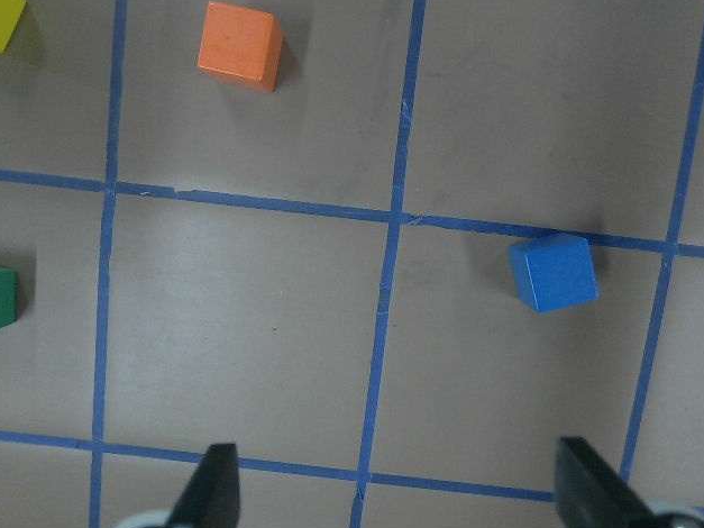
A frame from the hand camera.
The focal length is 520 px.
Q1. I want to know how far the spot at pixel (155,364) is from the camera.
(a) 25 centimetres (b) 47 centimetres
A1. (b) 47 centimetres

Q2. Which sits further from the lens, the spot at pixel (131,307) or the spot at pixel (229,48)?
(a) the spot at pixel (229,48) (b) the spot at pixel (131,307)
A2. (b) the spot at pixel (131,307)

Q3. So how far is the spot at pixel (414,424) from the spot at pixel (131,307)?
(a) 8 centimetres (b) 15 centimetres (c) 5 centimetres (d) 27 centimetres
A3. (d) 27 centimetres

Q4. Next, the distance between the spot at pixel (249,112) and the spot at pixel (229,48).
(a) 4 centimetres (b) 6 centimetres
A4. (b) 6 centimetres

